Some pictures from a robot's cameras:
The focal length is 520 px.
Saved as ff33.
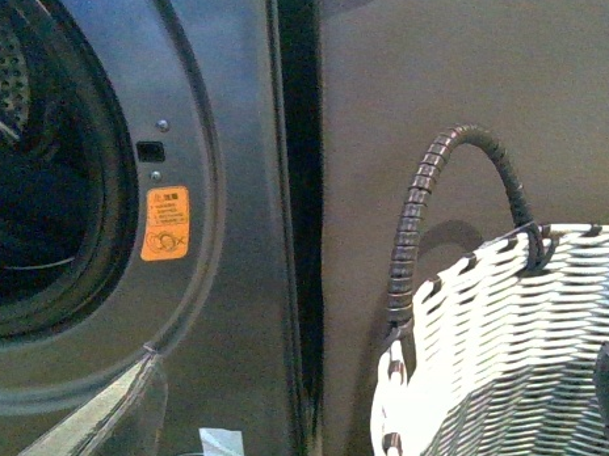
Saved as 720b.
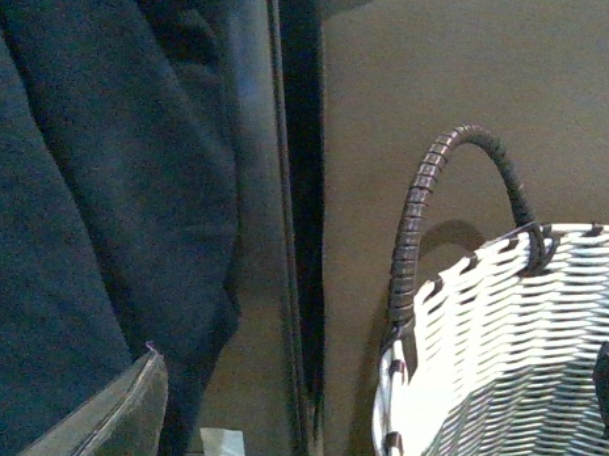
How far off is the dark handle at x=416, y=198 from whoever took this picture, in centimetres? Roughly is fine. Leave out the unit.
24
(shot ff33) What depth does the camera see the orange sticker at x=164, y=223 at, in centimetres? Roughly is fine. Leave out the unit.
38
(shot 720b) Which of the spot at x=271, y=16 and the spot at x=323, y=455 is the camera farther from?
spot at x=323, y=455
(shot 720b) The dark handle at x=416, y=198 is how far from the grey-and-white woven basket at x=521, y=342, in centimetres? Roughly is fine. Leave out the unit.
18
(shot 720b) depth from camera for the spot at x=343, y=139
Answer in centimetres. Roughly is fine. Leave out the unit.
37
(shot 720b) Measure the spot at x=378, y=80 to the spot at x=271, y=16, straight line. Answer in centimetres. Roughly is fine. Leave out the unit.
8
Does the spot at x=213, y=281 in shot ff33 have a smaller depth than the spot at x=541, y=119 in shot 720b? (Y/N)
N
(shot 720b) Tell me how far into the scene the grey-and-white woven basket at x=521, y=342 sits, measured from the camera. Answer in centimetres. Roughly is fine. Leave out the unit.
36
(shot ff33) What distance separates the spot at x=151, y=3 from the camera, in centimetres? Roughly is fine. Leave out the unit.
31
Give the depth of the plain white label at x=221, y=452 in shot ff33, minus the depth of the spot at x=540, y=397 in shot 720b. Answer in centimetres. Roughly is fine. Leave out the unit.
11
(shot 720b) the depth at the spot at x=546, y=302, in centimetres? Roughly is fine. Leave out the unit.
35
